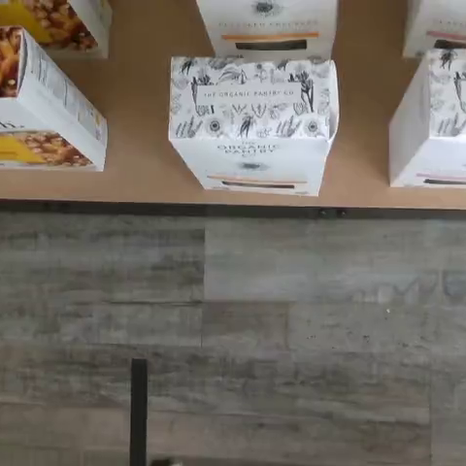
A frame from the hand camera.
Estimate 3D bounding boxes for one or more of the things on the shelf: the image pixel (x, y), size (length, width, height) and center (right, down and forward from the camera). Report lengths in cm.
- white patterned cracker box: [237, 123], [12.0, 6.4, 19.4], [2.2, -8.1, 51.6] cm

